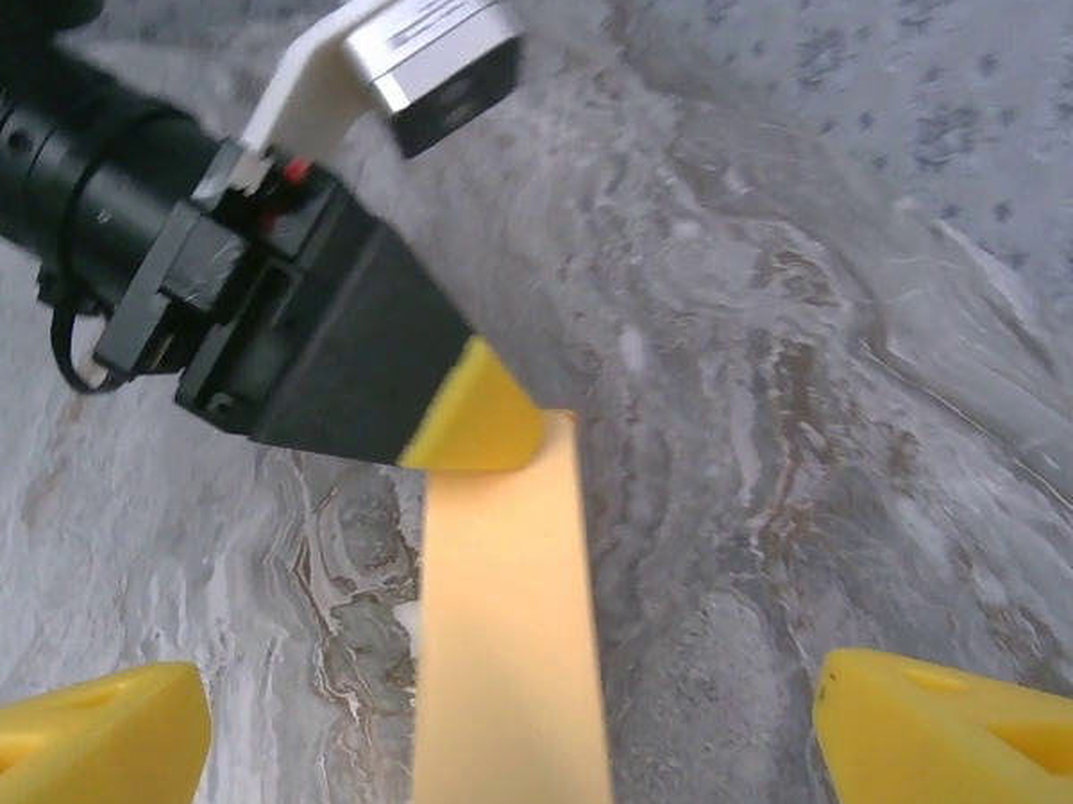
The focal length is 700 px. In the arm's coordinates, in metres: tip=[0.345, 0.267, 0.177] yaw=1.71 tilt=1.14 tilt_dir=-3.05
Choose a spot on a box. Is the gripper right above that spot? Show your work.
Box: pixel (510, 620)
Going straight down, the gripper lands at: (482, 797)
Offset right in the picture ≈ 0.006 m
Offset up in the picture ≈ 0.037 m
Picture right, in the arm's axes = (cos(yaw), sin(yaw)) = (cos(1.71), sin(1.71)) = (-0.139, 0.990)
Picture up, in the arm's axes = (-sin(yaw), cos(yaw)) = (-0.990, -0.139)
Move = offset right · picture right + offset up · picture up = 0.006 · (-0.139, 0.990) + 0.037 · (-0.990, -0.139) = (-0.037, 0.001) m
Goal = tip + move = (0.345, 0.267) + (-0.037, 0.001) = (0.308, 0.268) m
Length of the move = √((-0.037)² + 0.001²) = 0.037 m
Lined up (within 0.02 m)? 0.037 ≥ 0.02, so no
